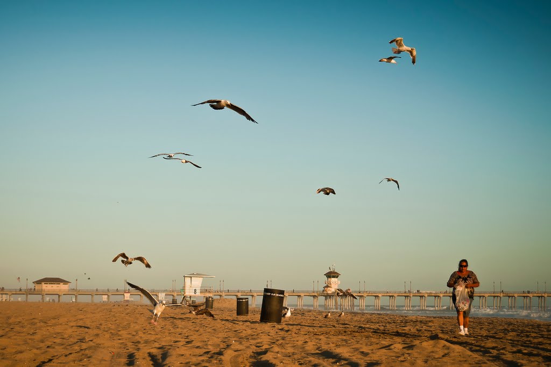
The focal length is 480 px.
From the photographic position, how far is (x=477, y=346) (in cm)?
1127

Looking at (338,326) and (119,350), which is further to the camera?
(338,326)

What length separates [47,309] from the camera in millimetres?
27781

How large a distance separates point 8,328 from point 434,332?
1361 centimetres

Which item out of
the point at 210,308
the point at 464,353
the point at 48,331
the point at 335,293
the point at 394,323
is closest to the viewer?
the point at 464,353

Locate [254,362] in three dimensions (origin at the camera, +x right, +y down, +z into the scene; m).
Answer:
(-0.42, 3.53, 9.38)

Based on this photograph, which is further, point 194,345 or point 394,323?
point 394,323

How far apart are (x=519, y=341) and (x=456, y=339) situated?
5.88 feet

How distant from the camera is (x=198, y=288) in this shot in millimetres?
60344

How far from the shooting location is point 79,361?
9.50 metres

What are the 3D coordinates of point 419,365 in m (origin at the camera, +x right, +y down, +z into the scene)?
(2.57, 3.25, 8.50)

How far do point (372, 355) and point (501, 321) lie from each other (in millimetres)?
19655

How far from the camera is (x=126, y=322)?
19.7 m

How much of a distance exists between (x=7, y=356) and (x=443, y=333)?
11.2 m

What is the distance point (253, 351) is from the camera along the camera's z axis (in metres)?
10.8

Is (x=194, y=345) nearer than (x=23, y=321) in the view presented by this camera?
Yes

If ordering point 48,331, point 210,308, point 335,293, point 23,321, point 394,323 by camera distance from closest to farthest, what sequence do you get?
point 48,331 < point 23,321 < point 394,323 < point 210,308 < point 335,293

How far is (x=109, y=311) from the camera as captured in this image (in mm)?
28031

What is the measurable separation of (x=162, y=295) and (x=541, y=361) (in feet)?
216

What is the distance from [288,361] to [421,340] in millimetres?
3870

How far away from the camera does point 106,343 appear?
12430 mm

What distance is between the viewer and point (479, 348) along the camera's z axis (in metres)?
10.8

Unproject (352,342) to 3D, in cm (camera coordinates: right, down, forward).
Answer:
(197, 404, 1210)
